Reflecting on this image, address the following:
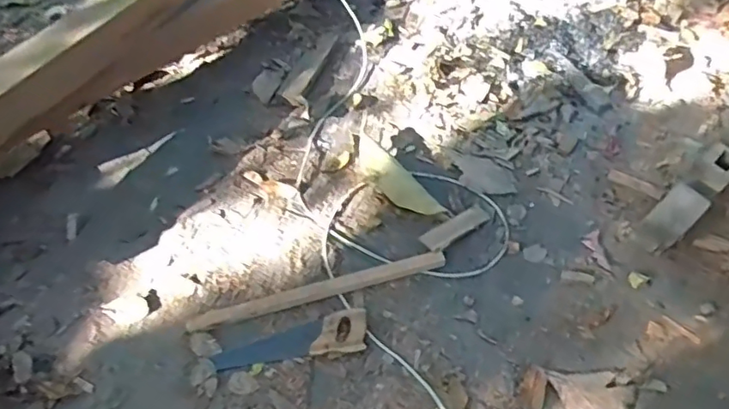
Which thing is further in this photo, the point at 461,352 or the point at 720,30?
the point at 720,30

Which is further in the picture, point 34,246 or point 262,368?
point 34,246

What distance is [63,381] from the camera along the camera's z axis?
1437 mm

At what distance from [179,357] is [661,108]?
5.816 feet

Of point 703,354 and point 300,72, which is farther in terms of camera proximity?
point 300,72

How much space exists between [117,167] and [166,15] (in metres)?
0.559

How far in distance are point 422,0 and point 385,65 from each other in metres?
0.422

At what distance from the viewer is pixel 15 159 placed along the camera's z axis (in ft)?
5.848

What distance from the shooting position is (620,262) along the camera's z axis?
64.52 inches

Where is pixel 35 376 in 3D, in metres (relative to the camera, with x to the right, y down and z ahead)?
(-0.836, 0.439, 1.442)

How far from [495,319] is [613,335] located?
307mm

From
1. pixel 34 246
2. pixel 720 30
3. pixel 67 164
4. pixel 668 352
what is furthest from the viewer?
pixel 720 30

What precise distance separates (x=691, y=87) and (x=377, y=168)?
1215 mm

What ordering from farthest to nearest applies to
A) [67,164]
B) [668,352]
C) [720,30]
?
1. [720,30]
2. [67,164]
3. [668,352]

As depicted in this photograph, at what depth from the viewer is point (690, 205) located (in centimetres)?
157.1

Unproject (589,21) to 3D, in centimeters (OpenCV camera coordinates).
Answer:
(92.6, -75.3, 230.6)

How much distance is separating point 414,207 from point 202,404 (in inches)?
32.12

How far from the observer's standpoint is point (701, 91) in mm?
2005

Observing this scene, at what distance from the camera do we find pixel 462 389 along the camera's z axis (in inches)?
56.11

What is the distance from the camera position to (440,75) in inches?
83.61

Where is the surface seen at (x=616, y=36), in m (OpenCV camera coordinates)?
(1.010, -0.673, 2.238)

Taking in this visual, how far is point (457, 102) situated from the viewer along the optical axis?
2.053 meters

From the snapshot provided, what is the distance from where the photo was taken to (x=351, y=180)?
5.973 ft
